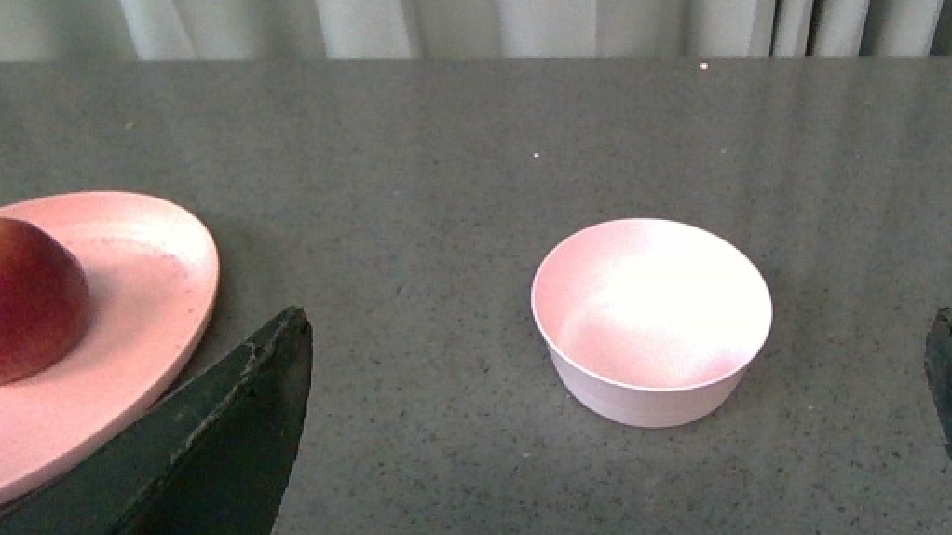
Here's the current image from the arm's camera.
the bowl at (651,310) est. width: 12.1cm.
